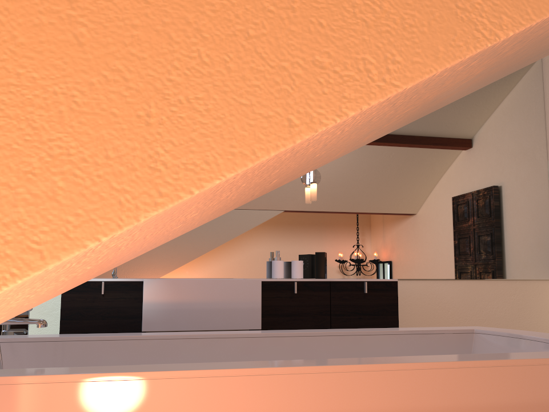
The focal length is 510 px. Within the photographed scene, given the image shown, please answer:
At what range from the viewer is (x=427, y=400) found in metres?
1.26

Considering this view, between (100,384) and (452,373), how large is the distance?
2.82ft

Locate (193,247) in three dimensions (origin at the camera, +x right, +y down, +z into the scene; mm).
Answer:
(-496, 254, 3110)

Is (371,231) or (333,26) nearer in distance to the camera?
(333,26)

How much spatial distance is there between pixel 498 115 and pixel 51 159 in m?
3.87

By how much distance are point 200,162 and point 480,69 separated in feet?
1.16

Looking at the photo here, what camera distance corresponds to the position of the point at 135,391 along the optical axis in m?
1.12

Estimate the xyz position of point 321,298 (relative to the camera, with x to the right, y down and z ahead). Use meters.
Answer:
(0.27, 0.52, 2.85)

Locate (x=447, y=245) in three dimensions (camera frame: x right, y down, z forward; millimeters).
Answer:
(1176, 269, 3445)

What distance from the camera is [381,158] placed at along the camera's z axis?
11.3 ft

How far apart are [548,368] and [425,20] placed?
1.27 metres

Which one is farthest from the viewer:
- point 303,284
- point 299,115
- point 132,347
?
point 303,284

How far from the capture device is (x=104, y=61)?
32 centimetres

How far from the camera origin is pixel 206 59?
0.33m

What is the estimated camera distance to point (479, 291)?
346 centimetres

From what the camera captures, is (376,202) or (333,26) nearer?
(333,26)

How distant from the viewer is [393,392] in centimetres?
124

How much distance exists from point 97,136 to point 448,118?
3607mm

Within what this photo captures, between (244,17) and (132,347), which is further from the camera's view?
(132,347)

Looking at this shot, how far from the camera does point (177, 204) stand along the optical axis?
0.31 meters

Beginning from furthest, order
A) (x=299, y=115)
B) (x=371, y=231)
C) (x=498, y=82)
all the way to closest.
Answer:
1. (x=498, y=82)
2. (x=371, y=231)
3. (x=299, y=115)

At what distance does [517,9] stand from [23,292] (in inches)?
16.0

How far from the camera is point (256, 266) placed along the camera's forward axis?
3.17m
